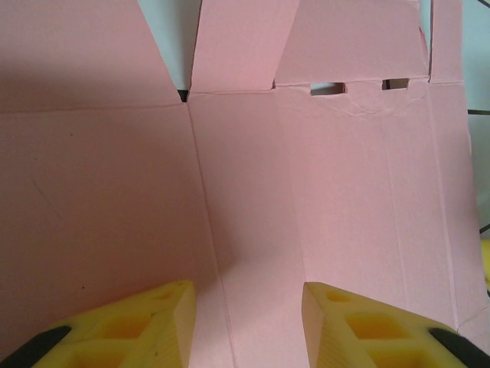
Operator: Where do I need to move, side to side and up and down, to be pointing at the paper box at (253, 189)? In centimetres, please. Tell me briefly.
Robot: 0.2cm right and 2.1cm up in the gripper's frame.
